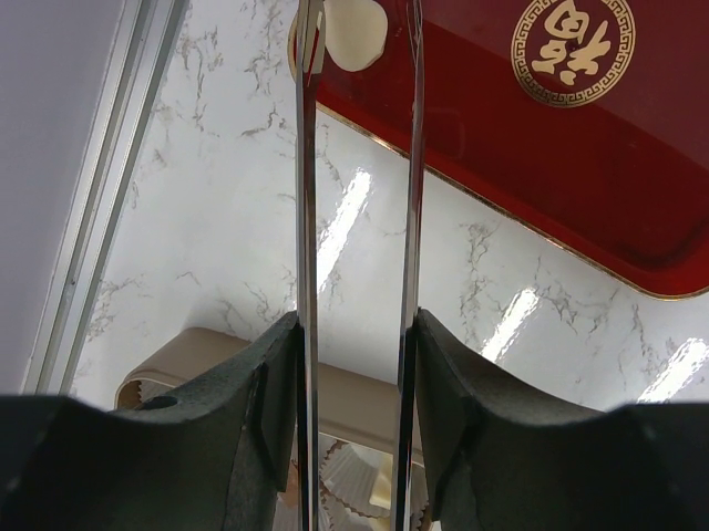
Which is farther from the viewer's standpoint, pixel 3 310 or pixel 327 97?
pixel 3 310

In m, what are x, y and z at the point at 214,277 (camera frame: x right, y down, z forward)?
(-0.091, 0.006, 0.268)

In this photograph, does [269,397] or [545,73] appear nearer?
[269,397]

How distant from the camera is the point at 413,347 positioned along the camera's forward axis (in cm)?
13.7

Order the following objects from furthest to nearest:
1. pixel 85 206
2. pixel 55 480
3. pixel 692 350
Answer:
pixel 85 206, pixel 692 350, pixel 55 480

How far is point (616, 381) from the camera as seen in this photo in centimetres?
24.9

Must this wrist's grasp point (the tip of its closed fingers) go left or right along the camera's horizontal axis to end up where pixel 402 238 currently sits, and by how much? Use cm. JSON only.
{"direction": "right", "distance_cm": 2.5}

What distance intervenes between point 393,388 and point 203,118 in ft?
0.633

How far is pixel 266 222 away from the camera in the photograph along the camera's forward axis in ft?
0.831

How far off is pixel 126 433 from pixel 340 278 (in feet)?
0.705

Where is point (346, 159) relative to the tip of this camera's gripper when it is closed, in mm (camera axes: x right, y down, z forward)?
(-6, -77, 87)

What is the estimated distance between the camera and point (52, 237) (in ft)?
1.045

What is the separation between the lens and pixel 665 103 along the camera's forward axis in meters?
0.203

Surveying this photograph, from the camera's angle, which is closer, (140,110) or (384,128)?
(384,128)

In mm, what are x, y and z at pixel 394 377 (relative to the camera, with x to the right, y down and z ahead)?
(21, 69, 269)

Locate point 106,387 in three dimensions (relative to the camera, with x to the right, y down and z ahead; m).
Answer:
(-0.181, 0.086, 0.306)

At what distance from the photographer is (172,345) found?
0.839 feet

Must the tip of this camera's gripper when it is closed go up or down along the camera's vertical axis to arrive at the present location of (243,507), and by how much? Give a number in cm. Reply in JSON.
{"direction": "down", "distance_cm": 2.3}

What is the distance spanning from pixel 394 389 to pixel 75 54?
271 millimetres

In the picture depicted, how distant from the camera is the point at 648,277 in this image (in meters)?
0.220

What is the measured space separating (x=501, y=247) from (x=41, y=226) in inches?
12.15

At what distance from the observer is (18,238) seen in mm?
288

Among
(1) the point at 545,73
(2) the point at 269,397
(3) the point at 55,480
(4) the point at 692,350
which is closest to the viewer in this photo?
(3) the point at 55,480

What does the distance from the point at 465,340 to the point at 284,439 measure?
168 millimetres

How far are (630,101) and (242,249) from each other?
0.219m

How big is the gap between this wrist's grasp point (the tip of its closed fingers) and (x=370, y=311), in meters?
0.111

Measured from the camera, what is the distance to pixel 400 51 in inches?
8.48
